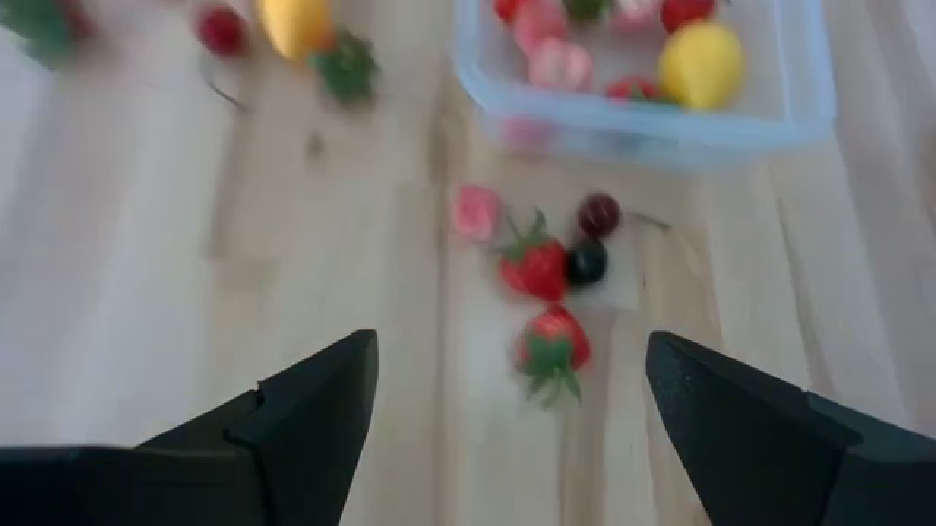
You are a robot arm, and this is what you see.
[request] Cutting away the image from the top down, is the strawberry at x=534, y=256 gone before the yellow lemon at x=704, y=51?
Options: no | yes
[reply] no
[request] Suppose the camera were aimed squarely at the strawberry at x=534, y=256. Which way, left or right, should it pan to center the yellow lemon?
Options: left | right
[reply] right
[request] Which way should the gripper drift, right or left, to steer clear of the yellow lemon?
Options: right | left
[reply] left
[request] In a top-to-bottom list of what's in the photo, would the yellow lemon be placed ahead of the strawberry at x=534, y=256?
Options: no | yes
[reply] yes
